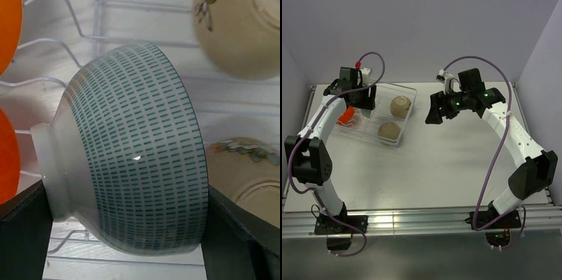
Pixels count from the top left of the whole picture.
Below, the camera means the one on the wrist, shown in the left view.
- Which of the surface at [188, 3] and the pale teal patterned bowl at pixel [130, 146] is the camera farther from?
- the surface at [188, 3]
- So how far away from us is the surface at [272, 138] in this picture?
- approx. 313 millimetres
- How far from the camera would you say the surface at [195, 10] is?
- approx. 266 millimetres
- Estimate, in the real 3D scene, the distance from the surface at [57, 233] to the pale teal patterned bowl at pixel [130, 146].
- approx. 241 millimetres
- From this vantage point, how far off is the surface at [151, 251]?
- approx. 131 millimetres
